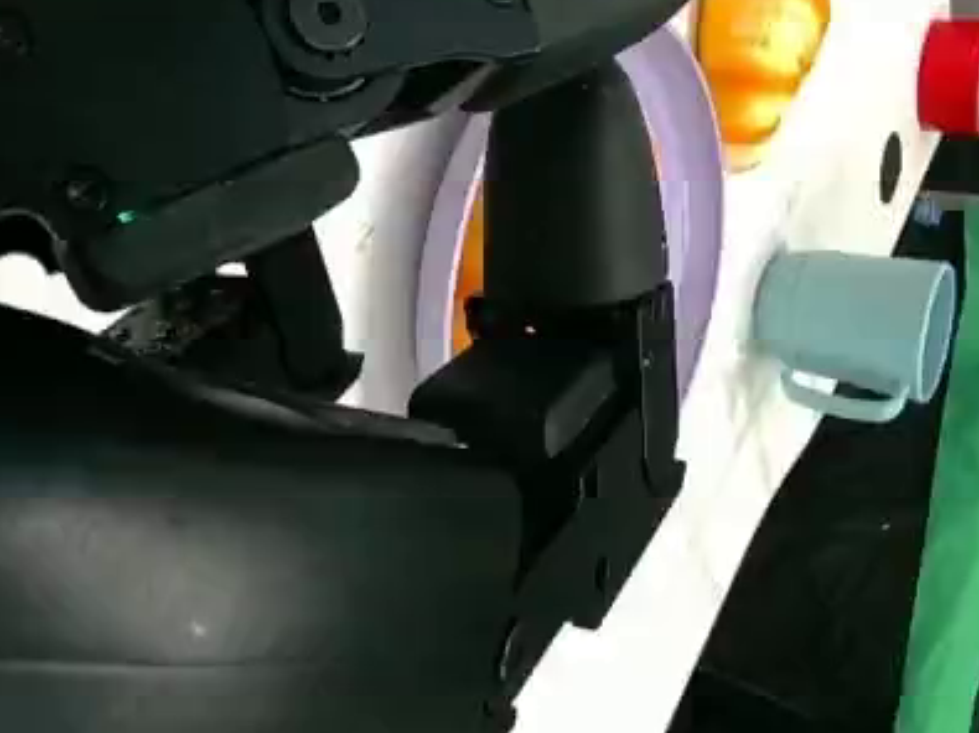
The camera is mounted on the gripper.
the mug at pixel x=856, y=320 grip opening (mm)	108
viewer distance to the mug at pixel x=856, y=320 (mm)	527
